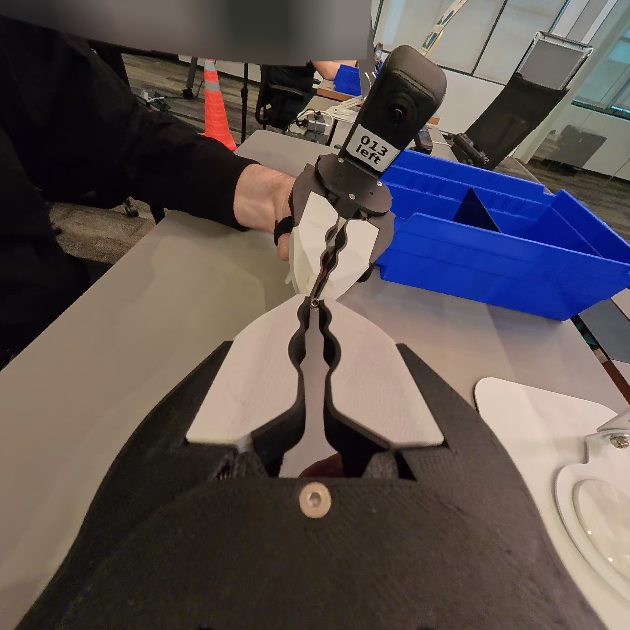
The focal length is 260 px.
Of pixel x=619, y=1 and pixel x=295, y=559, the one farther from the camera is pixel x=619, y=1.
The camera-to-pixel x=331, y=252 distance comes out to 229 millimetres.
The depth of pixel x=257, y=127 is 2972 millimetres.
